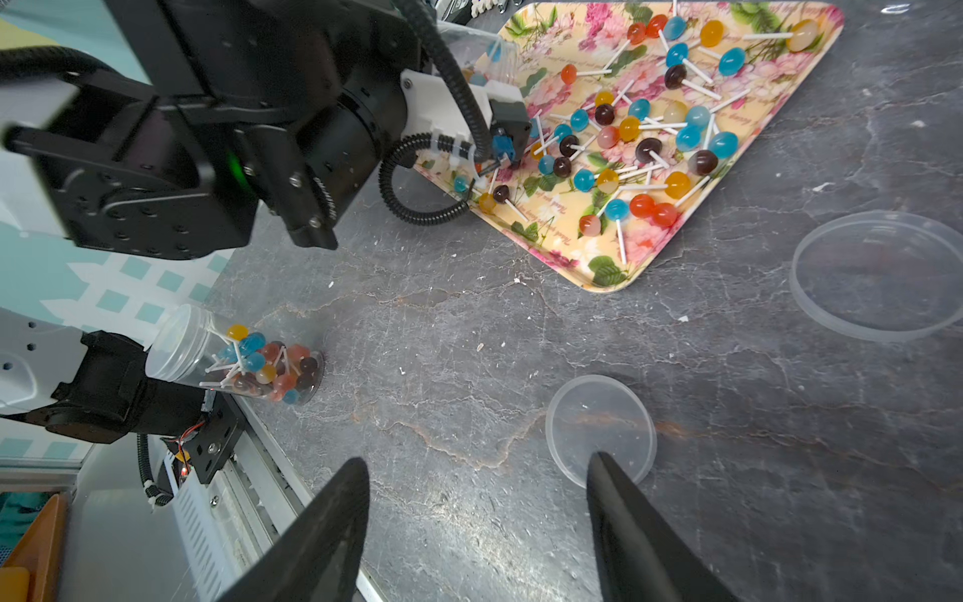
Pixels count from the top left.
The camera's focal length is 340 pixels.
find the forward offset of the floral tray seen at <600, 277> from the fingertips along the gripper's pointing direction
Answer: About 14.0 cm
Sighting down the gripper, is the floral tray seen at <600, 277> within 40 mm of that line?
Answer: No
